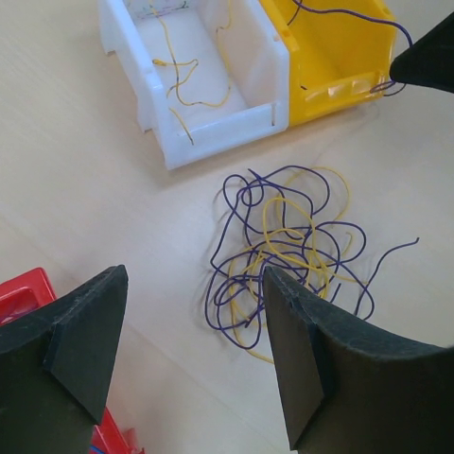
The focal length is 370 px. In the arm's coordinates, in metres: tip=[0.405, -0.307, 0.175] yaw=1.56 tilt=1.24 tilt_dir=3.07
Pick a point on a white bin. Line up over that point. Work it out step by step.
White bin: pixel (253, 113)
Spot straight below the gripper: (167, 318)
Error right in the picture ≈ 0.064 m
Error up in the picture ≈ 0.166 m
Picture right, in the arm's axes = (cos(yaw), sin(yaw)) = (cos(1.56), sin(1.56)) = (0.011, 1.000)
Picture up, in the arm's axes = (-sin(yaw), cos(yaw)) = (-1.000, 0.011)
Move = error right × picture right + error up × picture up = 0.064 × (0.011, 1.000) + 0.166 × (-1.000, 0.011) = (-0.165, 0.066) m
Goal = tip + move = (0.405, -0.307) + (-0.165, 0.066) = (0.240, -0.241) m
Length of the move = √((-0.165)² + 0.066²) = 0.178 m
Lined up to begin with (within 0.02 m)? 0.178 ≥ 0.02, so no
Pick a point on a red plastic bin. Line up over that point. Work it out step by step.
Red plastic bin: pixel (3, 303)
Spot straight below the gripper: (167, 318)
Error right in the picture ≈ -0.098 m
Error up in the picture ≈ -0.002 m
Picture right, in the arm's axes = (cos(yaw), sin(yaw)) = (cos(1.56), sin(1.56)) = (0.011, 1.000)
Picture up, in the arm's axes = (-sin(yaw), cos(yaw)) = (-1.000, 0.011)
Move = error right × picture right + error up × picture up = -0.098 × (0.011, 1.000) + (-0.002) × (-1.000, 0.011) = (0.001, -0.098) m
Goal = tip + move = (0.405, -0.307) + (0.001, -0.098) = (0.406, -0.405) m
Length of the move = √(0.001² + (-0.098)²) = 0.098 m
Lined up to begin with (within 0.02 m)? 0.098 ≥ 0.02, so no
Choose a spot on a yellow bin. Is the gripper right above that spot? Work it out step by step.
Yellow bin: pixel (340, 51)
Spot straight below the gripper: (167, 318)
Error right in the picture ≈ 0.170 m
Error up in the picture ≈ 0.276 m
Picture right, in the arm's axes = (cos(yaw), sin(yaw)) = (cos(1.56), sin(1.56)) = (0.011, 1.000)
Picture up, in the arm's axes = (-sin(yaw), cos(yaw)) = (-1.000, 0.011)
Move = error right × picture right + error up × picture up = 0.170 × (0.011, 1.000) + 0.276 × (-1.000, 0.011) = (-0.274, 0.173) m
Goal = tip + move = (0.405, -0.307) + (-0.274, 0.173) = (0.131, -0.134) m
Length of the move = √((-0.274)² + 0.173²) = 0.324 m
Lined up (within 0.02 m)? 0.324 ≥ 0.02, so no
